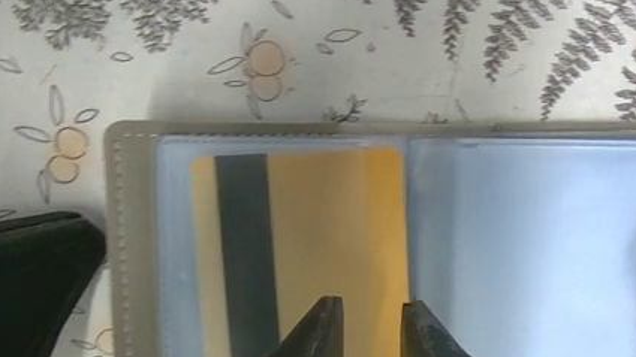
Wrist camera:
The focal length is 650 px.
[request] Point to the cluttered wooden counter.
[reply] Not in view.
